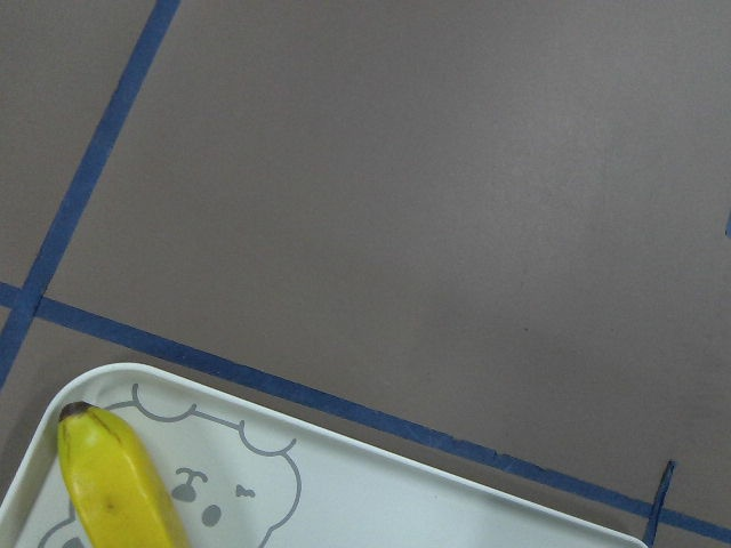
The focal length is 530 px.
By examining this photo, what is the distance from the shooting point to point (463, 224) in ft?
1.05

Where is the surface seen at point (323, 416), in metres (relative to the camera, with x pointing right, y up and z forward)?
(-0.023, -0.076, 0.288)

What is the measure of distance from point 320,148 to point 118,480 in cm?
18.8

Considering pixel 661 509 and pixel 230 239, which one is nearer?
pixel 230 239

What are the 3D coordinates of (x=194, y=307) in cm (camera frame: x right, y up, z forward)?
(-8.7, -1.5, 26.9)

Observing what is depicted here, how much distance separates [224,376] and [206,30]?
0.18 m

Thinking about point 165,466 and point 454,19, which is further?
point 454,19

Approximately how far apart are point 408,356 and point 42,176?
207 mm

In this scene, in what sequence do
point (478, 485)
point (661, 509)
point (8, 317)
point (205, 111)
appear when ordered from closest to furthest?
point (8, 317) < point (205, 111) < point (478, 485) < point (661, 509)

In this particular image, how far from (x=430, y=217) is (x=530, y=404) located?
133mm

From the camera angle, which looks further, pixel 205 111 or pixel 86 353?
pixel 205 111

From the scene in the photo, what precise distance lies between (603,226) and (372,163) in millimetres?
165

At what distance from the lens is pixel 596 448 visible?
13.62 inches

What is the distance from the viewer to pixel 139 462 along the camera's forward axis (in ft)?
0.75

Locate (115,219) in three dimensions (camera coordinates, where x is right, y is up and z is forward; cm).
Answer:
(-12.2, 2.8, 25.8)

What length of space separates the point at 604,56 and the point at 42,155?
13.57 inches

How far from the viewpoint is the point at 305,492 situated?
0.925ft

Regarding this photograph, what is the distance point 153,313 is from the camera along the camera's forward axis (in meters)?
0.26

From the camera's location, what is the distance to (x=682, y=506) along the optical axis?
368 millimetres

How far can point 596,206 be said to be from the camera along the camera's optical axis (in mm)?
353

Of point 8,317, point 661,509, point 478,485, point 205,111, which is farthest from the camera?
point 661,509

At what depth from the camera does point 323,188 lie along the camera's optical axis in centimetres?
29.3

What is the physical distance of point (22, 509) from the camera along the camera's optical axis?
0.24 metres
